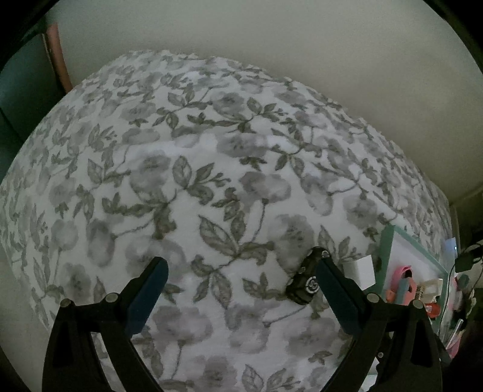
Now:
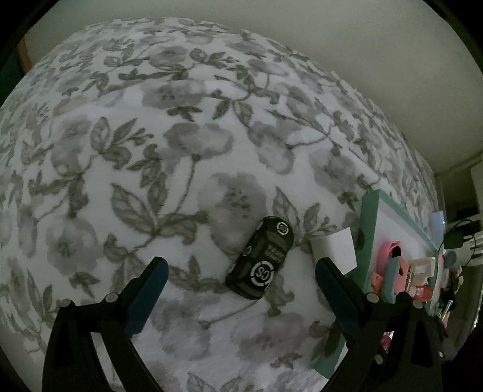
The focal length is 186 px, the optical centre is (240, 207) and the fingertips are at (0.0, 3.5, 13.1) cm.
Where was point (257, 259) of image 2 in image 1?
[310, 275]
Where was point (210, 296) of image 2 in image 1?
[273, 302]
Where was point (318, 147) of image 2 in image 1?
[349, 193]
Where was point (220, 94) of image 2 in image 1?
[278, 148]
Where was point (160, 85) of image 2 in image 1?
[232, 136]
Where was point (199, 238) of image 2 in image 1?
[268, 260]
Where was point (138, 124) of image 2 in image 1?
[216, 168]
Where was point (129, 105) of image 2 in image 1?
[206, 150]
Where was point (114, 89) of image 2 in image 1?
[188, 131]
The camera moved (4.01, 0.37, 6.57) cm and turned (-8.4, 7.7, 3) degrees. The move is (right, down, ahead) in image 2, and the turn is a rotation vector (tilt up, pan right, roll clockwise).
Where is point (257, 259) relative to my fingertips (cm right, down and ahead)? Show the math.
In image 1: (310, 275)
Lens distortion: too large to triangulate
Depth by eye ≈ 13.1 cm
Right of the camera = (x − centre x) × depth ÷ focal length = (257 − 240) × 13.1 ÷ 186 = 1.2 cm
Down from the camera = (y − centre y) × depth ÷ focal length = (259 − 207) × 13.1 ÷ 186 = 3.7 cm
Offset = (right, down, depth) − fingertips = (1.2, 3.7, 13.1) − (0.0, 3.5, 13.1) = (1.2, 0.2, 0.0) cm
Between the fingers? yes
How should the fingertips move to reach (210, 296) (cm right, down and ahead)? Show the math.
In image 1: (273, 302)
Lens distortion: too large to triangulate
Depth by eye ≈ 13.9 cm
Right of the camera ≈ -2.5 cm
Down from the camera ≈ 7.3 cm
Offset = (right, down, depth) − fingertips = (-2.5, 7.3, 13.9) − (0.0, 3.5, 13.1) = (-2.5, 3.8, 0.8) cm
Between the fingers? no
